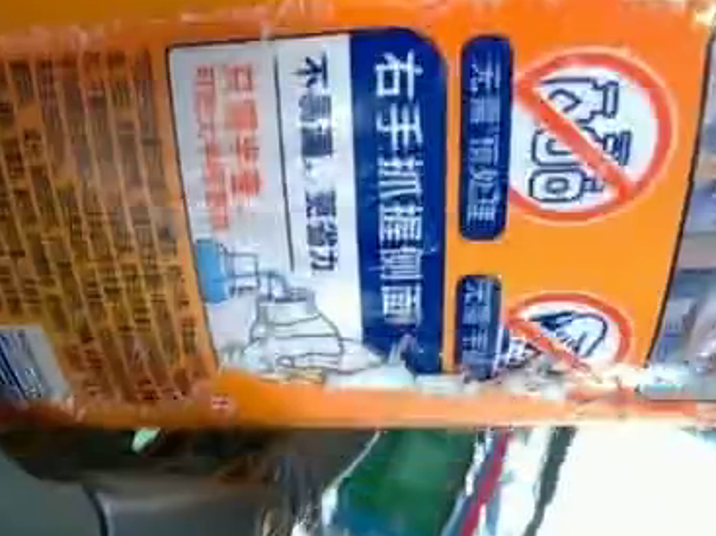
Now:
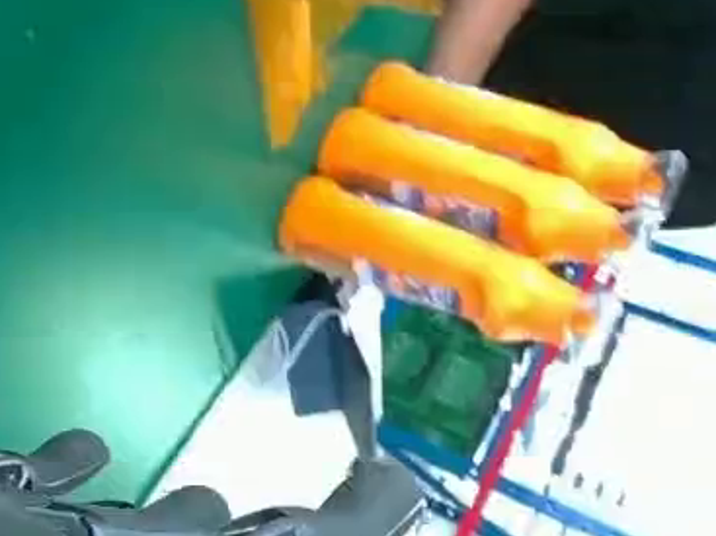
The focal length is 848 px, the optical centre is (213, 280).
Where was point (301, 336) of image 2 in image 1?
hidden
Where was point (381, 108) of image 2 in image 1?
hidden
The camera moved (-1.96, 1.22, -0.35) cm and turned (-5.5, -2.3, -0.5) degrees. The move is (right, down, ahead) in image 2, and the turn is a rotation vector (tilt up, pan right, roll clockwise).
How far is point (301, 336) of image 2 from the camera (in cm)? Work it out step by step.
Same point in image 1: hidden, so can't triangulate
Depth by eye ≈ 79.9 cm
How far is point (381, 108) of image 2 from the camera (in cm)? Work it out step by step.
Same point in image 1: hidden, so can't triangulate
Depth by eye ≈ 76.9 cm
